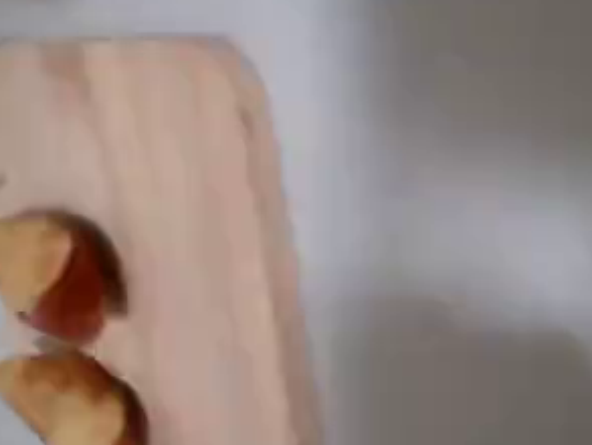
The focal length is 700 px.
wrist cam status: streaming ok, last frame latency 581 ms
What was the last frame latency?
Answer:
581 ms
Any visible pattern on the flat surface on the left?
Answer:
It has faint lengthwise streaks of lighter and darker grain.
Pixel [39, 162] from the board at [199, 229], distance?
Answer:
About 2.1 inches.
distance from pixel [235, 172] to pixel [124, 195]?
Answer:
About 1.3 inches.
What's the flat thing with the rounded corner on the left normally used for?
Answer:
cutting food on
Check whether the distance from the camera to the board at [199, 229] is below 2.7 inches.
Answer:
No.
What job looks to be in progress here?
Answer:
cutting up food, possibly fruit
